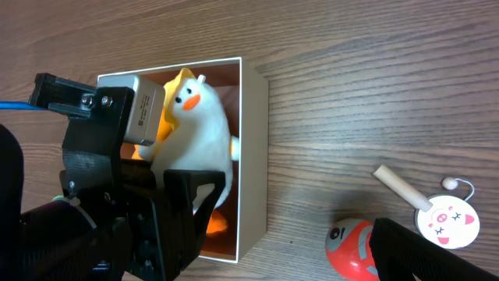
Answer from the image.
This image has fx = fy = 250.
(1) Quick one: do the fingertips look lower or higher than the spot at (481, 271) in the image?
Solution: higher
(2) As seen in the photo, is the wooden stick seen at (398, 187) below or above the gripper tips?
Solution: above
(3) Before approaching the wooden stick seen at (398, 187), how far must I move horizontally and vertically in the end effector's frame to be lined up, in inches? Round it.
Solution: 6 to the right, 3 down
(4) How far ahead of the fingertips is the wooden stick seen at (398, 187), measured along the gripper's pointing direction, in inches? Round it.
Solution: 5
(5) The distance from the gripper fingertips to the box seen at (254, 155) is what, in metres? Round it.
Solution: 0.17
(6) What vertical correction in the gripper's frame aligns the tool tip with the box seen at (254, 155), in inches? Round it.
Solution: 2 down
